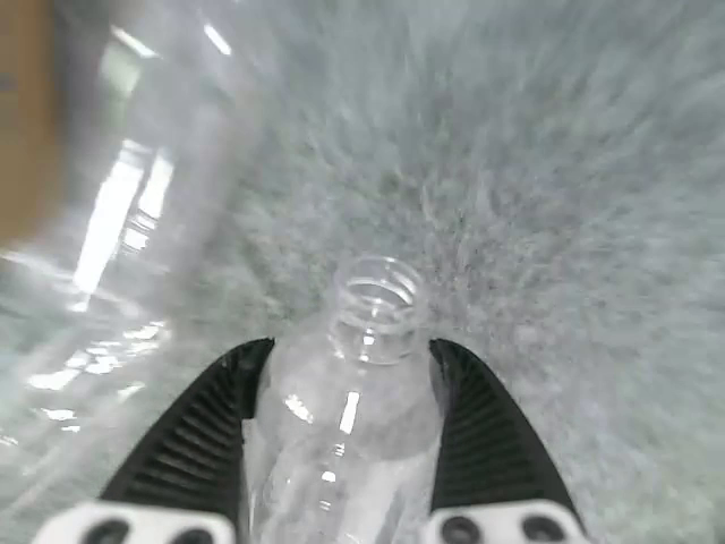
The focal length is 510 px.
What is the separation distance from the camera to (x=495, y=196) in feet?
0.575

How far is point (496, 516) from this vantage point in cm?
7.6

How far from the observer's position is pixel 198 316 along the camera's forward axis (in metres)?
0.199

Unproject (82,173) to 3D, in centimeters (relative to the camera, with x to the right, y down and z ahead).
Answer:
(-9.5, -3.3, 17.7)

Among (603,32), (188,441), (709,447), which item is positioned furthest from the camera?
(709,447)

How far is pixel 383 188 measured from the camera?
0.175 metres

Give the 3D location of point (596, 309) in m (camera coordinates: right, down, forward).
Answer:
(0.089, 0.015, 0.193)

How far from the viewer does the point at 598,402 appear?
0.690 feet

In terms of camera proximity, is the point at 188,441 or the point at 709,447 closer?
the point at 188,441

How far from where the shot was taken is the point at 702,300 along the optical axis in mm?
190

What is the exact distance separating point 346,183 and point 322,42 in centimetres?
4.4

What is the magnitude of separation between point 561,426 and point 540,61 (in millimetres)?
145

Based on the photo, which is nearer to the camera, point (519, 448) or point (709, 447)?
point (519, 448)

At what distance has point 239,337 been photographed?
202 millimetres

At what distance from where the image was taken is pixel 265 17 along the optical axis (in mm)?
155

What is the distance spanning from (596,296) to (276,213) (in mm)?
120

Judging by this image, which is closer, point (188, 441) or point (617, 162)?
point (188, 441)

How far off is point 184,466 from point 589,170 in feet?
0.493

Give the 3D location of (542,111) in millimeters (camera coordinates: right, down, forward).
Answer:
(58, -50, 163)

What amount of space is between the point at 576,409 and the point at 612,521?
0.229 ft

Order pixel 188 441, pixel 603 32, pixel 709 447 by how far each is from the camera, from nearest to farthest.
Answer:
pixel 188 441, pixel 603 32, pixel 709 447

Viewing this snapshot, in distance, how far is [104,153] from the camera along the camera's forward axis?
0.571 ft
